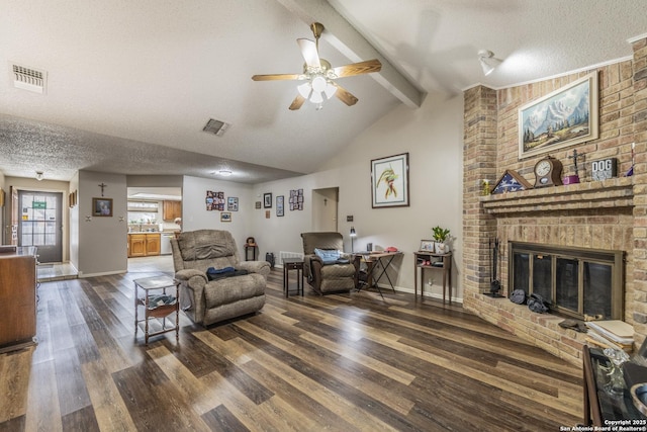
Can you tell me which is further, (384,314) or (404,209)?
(404,209)

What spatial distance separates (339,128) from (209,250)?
9.61ft

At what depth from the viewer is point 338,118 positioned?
14.6ft

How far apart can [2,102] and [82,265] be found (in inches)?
159

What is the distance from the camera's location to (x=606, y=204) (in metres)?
2.17

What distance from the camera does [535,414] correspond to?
159 centimetres

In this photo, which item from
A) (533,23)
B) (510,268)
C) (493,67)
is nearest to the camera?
(533,23)

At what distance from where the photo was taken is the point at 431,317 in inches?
127

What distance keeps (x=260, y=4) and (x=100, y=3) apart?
4.10ft

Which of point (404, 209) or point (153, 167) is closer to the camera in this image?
point (404, 209)

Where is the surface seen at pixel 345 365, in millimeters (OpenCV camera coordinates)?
(175, 1202, 2154)

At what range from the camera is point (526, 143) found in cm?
302

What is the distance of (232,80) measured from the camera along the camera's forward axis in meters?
3.15

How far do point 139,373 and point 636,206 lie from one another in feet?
12.7

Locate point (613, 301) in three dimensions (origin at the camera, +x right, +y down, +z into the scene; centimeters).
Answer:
(244, 72, 226)

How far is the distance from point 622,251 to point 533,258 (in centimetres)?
81

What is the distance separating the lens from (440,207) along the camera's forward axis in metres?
3.99

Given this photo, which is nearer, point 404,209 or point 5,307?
point 5,307

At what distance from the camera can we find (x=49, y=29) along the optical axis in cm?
220

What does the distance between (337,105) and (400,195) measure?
1.76 m

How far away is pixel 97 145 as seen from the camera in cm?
396

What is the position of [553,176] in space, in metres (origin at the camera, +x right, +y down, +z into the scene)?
(2.25, -0.39, 2.62)

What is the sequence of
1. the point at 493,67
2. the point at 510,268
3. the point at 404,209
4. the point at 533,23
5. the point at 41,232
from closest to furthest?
the point at 533,23 → the point at 493,67 → the point at 510,268 → the point at 404,209 → the point at 41,232
